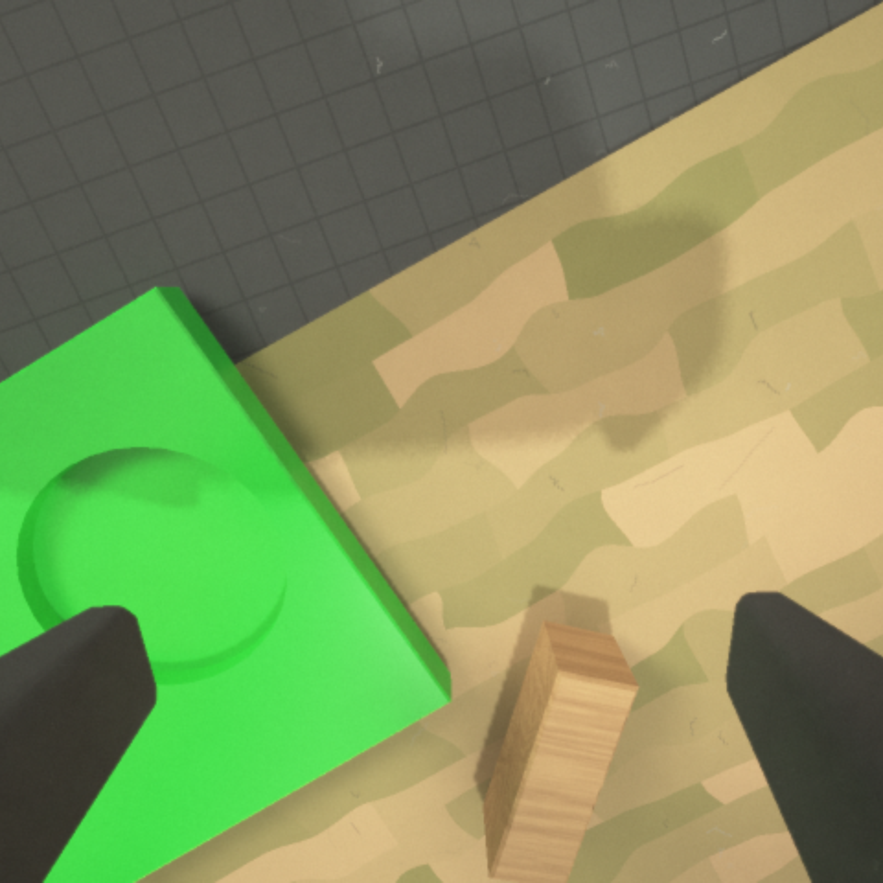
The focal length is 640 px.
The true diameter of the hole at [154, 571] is 5.0 cm.
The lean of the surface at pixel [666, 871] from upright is 90 degrees.
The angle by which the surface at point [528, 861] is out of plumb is 90 degrees.
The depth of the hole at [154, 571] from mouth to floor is 0.5 cm.
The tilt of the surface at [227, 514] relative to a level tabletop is 0 degrees.
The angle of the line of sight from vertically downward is 14 degrees.
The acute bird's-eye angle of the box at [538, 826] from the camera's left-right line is 75 degrees.
